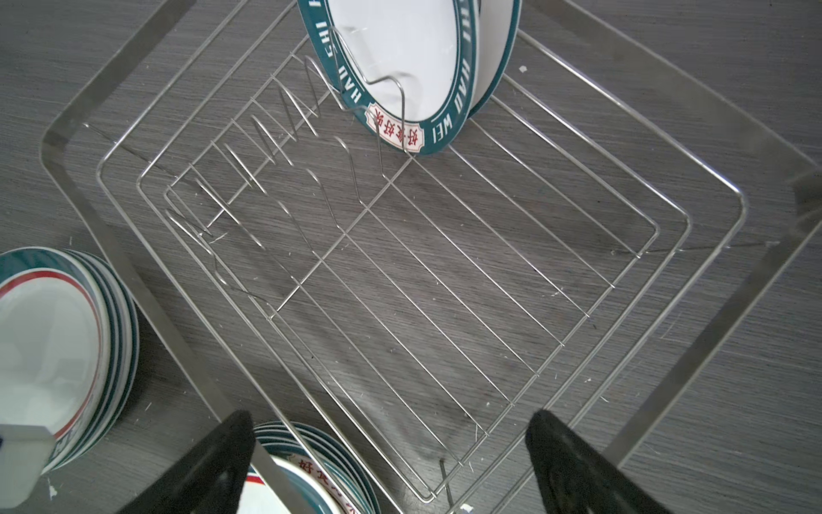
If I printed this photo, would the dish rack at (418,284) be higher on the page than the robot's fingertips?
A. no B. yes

B

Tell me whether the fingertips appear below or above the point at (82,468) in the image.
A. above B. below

A

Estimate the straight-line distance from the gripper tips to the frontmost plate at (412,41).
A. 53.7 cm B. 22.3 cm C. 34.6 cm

B

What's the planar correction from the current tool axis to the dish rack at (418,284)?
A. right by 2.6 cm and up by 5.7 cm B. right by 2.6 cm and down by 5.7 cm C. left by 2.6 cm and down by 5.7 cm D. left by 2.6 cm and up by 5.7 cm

B

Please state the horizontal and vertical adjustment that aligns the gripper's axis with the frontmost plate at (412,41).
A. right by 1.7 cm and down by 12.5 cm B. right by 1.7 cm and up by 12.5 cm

B

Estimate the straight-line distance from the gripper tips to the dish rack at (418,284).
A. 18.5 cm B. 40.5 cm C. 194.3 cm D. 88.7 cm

A

